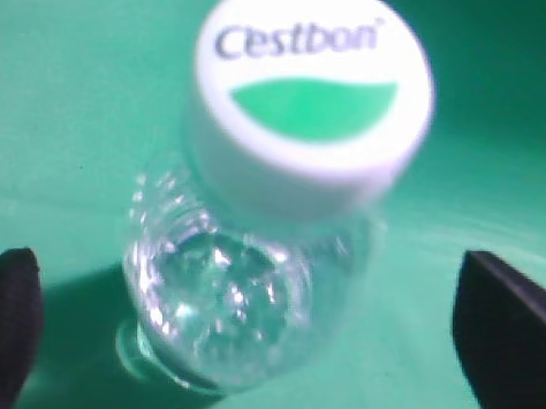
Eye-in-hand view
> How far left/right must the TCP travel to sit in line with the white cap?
0.7cm to the right
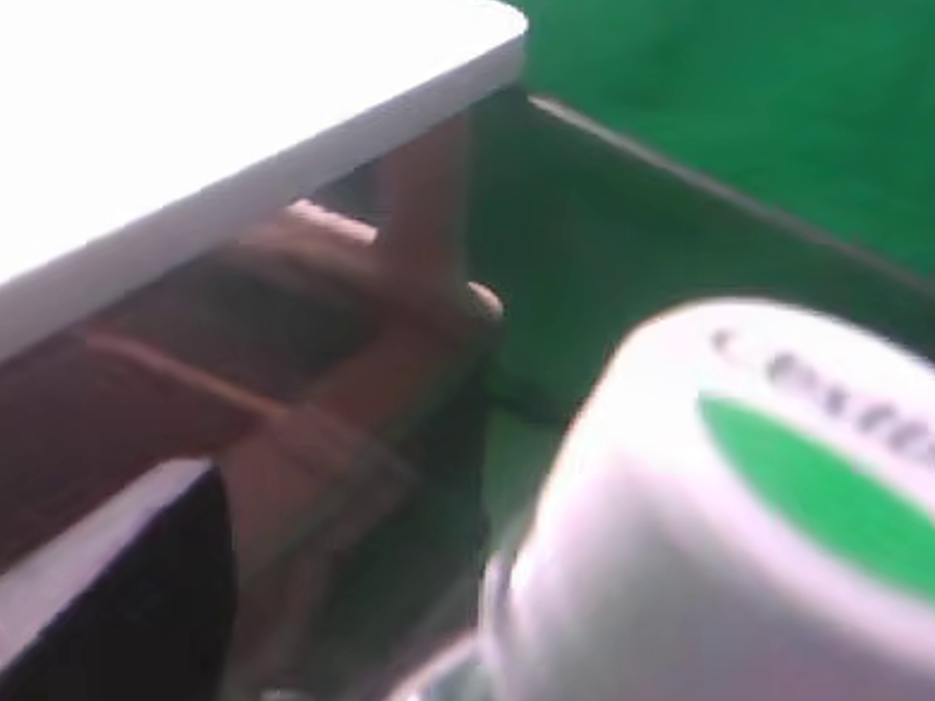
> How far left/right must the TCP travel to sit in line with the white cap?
1.0cm to the right
